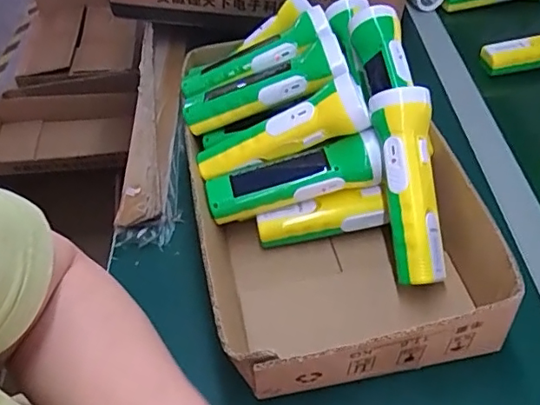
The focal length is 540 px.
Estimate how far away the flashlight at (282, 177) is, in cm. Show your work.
Opposite edges: (208, 206), (381, 154)
Actual span ≈ 16.8 cm
Apparent span = √((381 - 208)² + (206 - 154)²) = 181 px
Distance from the camera = focal length · actual span / apparent span = 540 · 16.8 / 181 = 50.1 cm
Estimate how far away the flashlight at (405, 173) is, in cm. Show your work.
Opposite edges: (398, 87), (430, 283)
Actual span ≈ 16.9 cm
Apparent span = √((430 - 398)² + (283 - 87)²) = 199 px
Distance from the camera = focal length · actual span / apparent span = 540 · 16.9 / 199 = 45.9 cm
